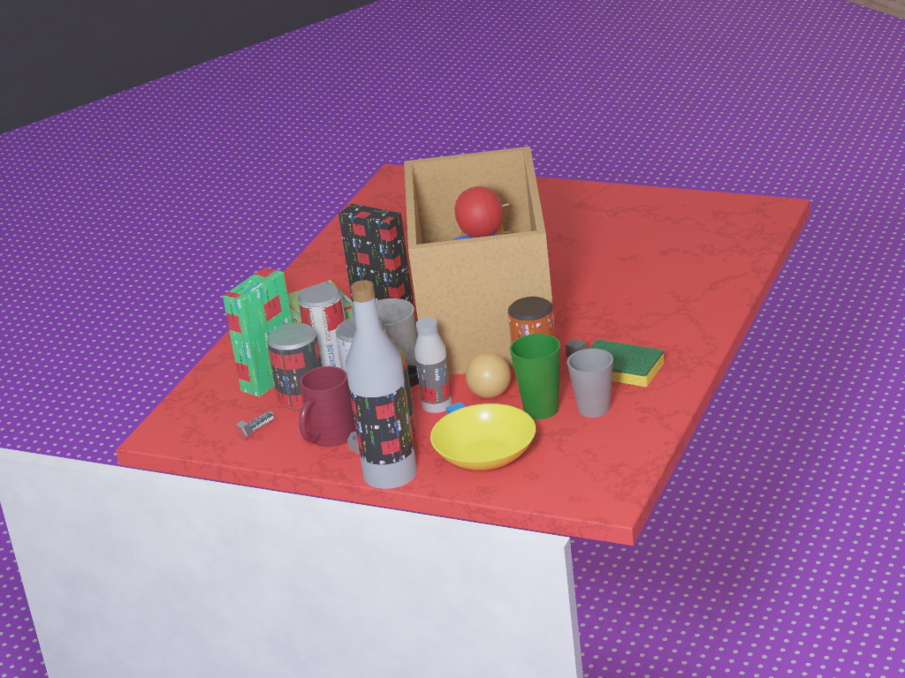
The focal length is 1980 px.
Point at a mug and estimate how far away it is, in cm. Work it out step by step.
Pixel: (326, 407)
Edge pixels: (317, 367), (330, 445)
Span in the image = √((330 − 317)² + (445 − 367)²) = 79 px
Real span ≈ 11.5 cm
Depth = focal length × real span / span in the image = 1980 × 11.5 / 79 = 288.2 cm
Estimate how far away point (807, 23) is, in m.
5.80
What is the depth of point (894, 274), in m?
4.49
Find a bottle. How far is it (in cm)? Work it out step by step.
Pixel: (378, 397)
Edge pixels: (349, 388), (404, 380)
Span in the image = √((404 − 349)² + (388 − 380)²) = 56 px
Real span ≈ 7.4 cm
Depth = focal length × real span / span in the image = 1980 × 7.4 / 56 = 261.6 cm
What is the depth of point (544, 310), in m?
2.87
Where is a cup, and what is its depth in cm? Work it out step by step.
Pixel: (537, 373)
Edge pixels: (535, 334), (535, 418)
Span in the image = 418 − 334 = 84 px
Real span ≈ 12.2 cm
Depth = focal length × real span / span in the image = 1980 × 12.2 / 84 = 287.6 cm
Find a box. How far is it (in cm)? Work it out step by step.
Pixel: (254, 325)
Edge pixels: (251, 276), (272, 386)
Span in the image = √((272 − 251)² + (386 − 276)²) = 112 px
Real span ≈ 17.5 cm
Depth = focal length × real span / span in the image = 1980 × 17.5 / 112 = 309.4 cm
